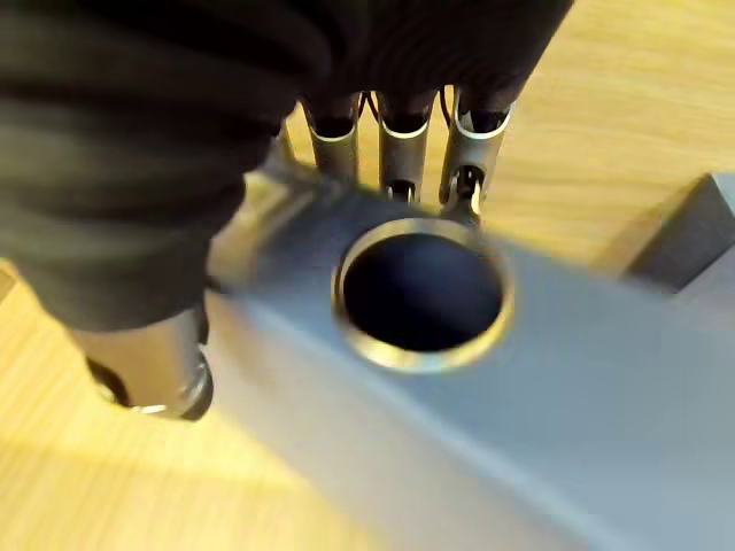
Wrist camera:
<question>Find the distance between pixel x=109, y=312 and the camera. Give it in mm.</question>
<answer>64 millimetres.</answer>
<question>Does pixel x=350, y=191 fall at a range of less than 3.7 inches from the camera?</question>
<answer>No.</answer>
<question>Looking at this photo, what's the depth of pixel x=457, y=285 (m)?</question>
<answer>0.109 metres.</answer>
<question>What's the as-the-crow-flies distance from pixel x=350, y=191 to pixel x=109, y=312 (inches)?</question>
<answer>3.1 inches.</answer>
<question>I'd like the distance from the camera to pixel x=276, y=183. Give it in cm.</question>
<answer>12.2 centimetres.</answer>
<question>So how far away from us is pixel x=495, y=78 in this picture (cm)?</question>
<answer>7.7 centimetres.</answer>
